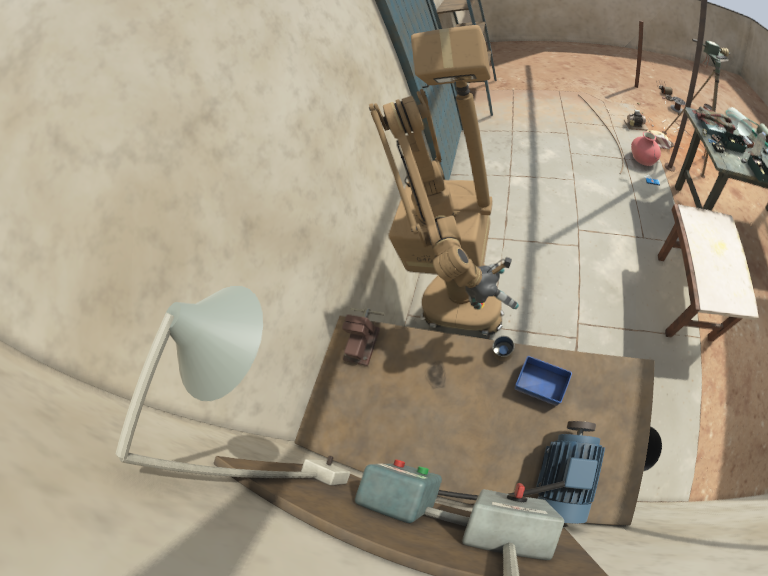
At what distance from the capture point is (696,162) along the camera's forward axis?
1876 millimetres

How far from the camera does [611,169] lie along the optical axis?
2192 millimetres

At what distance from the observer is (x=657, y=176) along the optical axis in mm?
1988

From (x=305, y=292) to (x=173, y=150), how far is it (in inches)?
28.07

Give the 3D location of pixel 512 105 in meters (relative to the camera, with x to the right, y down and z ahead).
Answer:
(1.444, -2.051, 3.011)

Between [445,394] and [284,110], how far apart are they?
1124 mm

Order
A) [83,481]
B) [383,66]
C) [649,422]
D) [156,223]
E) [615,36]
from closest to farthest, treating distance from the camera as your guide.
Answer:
[83,481] < [156,223] < [649,422] < [383,66] < [615,36]

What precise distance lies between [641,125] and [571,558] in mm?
3690

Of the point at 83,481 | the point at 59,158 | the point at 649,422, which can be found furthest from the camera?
the point at 649,422

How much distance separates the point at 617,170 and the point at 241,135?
113.03 inches

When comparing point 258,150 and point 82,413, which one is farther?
point 258,150

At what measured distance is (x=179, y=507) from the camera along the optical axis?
264 mm

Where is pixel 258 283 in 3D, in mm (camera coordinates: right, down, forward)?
(-404, -14, 981)

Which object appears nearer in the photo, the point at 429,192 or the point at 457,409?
the point at 457,409

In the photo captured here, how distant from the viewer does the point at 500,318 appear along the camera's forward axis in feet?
6.034

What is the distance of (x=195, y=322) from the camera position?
334mm

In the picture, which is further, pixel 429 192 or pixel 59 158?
pixel 429 192

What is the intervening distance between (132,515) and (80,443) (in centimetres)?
15.9

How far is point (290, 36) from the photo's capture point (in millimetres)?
887

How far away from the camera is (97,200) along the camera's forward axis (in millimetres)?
482

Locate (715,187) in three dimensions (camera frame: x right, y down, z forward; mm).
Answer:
(2189, -664, 1228)

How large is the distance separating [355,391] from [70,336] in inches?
37.23

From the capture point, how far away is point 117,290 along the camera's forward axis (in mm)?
557
